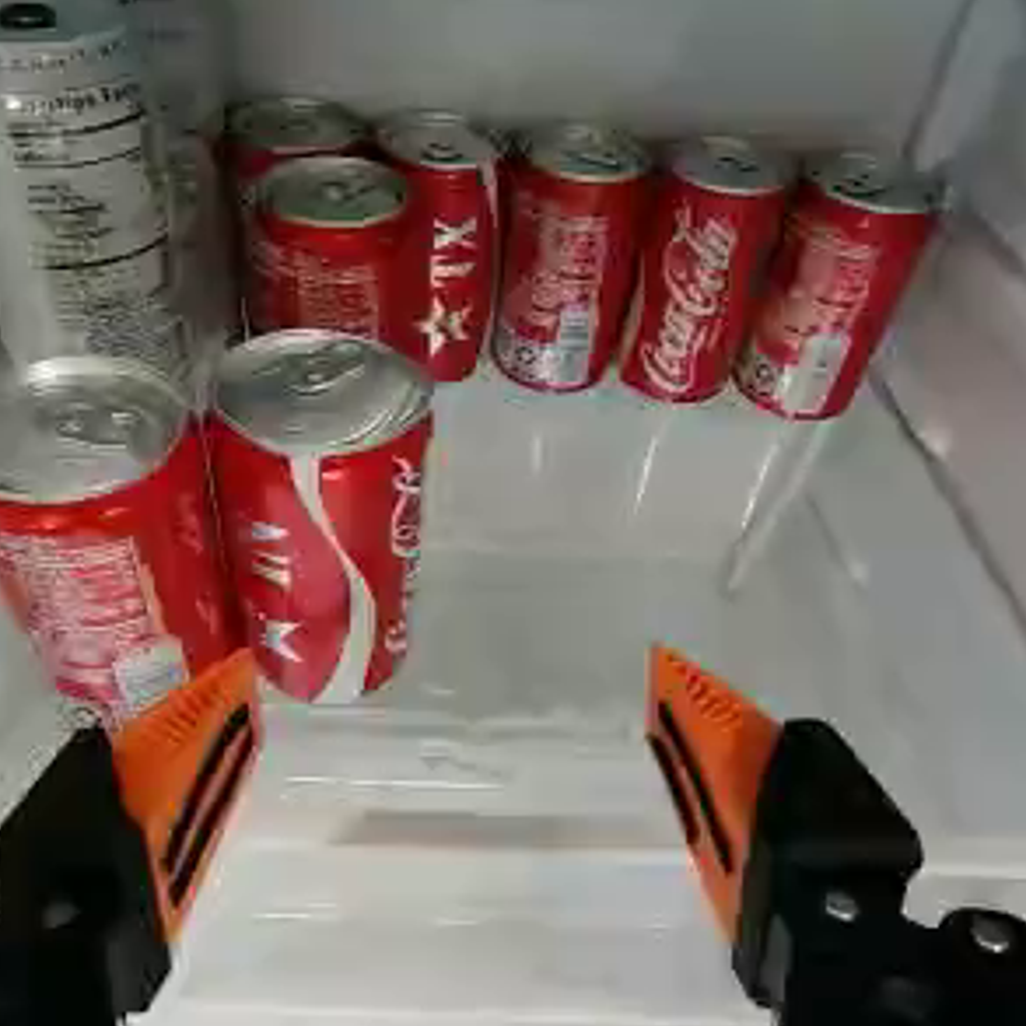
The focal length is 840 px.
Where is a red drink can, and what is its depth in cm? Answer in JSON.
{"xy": [579, 176], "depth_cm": 32.0}
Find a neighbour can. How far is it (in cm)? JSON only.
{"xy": [82, 474], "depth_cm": 19.3}
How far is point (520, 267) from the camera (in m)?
0.349
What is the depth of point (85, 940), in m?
0.115
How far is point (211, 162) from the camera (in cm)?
31.7
